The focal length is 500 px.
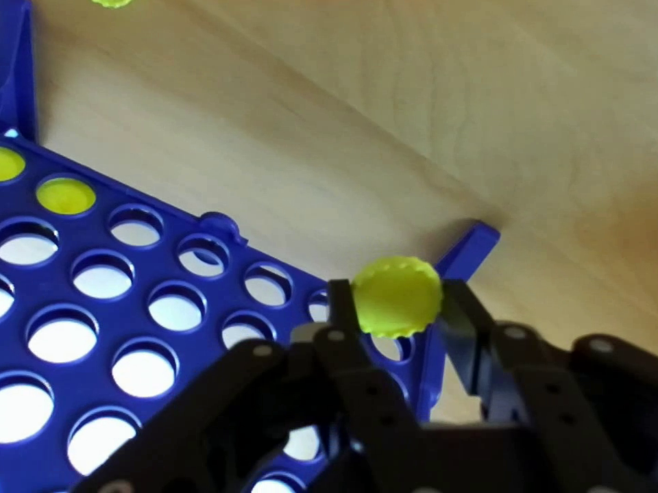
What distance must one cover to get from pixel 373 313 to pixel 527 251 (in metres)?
0.16

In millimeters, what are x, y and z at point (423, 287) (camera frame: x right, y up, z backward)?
(31, -13, -164)

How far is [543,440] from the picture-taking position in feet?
0.28

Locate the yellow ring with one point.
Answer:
(396, 290)

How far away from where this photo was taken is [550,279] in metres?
0.30

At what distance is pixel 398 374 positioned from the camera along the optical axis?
23.6cm

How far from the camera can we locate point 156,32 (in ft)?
0.78

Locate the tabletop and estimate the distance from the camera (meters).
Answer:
[587,102], 0.225 meters

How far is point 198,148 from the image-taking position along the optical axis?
0.932 ft

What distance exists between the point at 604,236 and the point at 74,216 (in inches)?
10.50

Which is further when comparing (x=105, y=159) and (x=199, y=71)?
(x=105, y=159)

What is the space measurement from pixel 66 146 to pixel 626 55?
11.72 inches

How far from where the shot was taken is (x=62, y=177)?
0.769 ft

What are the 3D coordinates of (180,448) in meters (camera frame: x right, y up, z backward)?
(-0.026, -0.035, -0.087)

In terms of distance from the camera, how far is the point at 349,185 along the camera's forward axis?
28.2 centimetres

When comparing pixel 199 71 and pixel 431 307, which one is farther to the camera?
pixel 199 71

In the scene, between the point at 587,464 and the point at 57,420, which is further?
the point at 57,420

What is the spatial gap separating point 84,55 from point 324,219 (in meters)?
0.16

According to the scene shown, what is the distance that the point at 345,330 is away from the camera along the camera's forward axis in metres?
0.13
